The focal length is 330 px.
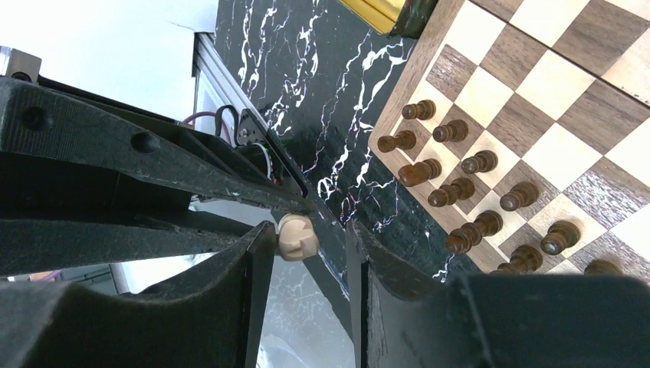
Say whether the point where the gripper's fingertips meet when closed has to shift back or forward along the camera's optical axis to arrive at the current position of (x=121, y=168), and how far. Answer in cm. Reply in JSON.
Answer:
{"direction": "back", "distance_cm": 2.4}

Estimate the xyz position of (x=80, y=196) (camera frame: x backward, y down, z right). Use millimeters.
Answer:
(-136, 4, -101)

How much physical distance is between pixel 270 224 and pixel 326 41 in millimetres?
294

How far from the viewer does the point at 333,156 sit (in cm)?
40.3

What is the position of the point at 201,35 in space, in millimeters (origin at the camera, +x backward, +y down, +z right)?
(-647, -297, -244)

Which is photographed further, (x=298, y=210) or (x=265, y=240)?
(x=298, y=210)

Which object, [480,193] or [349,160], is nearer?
[480,193]

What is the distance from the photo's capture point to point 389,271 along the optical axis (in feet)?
0.281

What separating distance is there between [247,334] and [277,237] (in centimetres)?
5.8

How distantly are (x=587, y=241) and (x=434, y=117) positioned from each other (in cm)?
12.7

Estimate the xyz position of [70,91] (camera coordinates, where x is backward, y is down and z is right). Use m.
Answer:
(-0.138, -0.040, -0.107)

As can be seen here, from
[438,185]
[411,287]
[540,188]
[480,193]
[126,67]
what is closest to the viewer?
[411,287]

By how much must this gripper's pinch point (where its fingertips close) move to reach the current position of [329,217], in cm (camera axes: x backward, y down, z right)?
(-28.8, 2.1, 1.3)

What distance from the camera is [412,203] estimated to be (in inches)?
12.72

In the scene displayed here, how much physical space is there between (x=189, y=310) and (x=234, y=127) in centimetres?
56.9

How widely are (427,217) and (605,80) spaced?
172mm

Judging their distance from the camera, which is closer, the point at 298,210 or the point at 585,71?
the point at 298,210

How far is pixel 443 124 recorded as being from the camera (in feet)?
0.827

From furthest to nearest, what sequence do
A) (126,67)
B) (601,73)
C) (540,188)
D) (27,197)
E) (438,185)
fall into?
1. (126,67)
2. (438,185)
3. (540,188)
4. (601,73)
5. (27,197)

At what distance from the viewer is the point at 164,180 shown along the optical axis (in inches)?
5.31

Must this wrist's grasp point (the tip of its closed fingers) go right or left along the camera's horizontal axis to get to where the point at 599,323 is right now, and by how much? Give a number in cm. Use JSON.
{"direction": "right", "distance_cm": 3.3}

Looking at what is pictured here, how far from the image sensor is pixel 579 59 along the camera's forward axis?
0.588 feet

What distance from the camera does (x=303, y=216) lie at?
0.152 m

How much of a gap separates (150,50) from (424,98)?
1.868 feet

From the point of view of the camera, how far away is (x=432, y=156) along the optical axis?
0.265 metres

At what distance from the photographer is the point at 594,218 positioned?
0.189 meters

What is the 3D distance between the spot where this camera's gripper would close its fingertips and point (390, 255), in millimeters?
57
